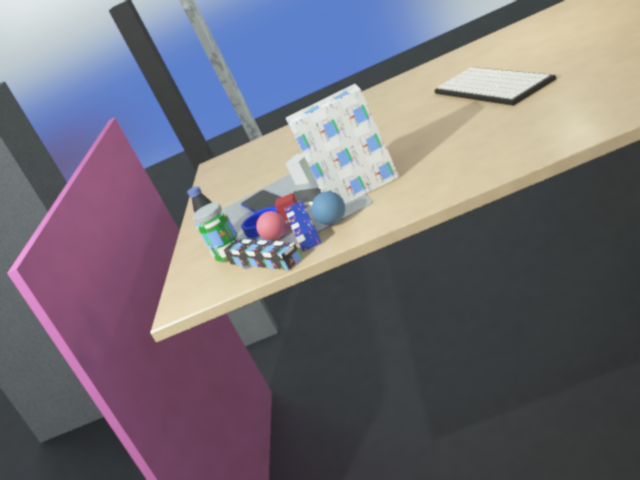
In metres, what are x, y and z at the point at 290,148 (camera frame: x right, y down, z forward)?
(-0.083, -0.257, 2.463)

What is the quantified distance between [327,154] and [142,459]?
2.535ft

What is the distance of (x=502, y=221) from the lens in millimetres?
3455

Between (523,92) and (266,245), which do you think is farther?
(523,92)

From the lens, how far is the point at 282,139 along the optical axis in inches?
101.35

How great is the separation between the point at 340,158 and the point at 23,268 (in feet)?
2.261

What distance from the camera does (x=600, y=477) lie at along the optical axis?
2112mm

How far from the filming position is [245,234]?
2.002 m

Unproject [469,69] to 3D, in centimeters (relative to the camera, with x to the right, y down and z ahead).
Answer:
(39.7, -45.2, 232.4)

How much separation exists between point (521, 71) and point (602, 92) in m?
0.365

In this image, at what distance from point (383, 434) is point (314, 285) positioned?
1.156 metres

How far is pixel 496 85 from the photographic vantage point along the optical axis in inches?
83.59

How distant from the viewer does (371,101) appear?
2.519 metres

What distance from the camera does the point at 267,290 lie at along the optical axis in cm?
175.5

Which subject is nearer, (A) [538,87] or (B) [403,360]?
(A) [538,87]

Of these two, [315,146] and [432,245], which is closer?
[315,146]

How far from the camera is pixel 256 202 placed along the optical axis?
2158mm
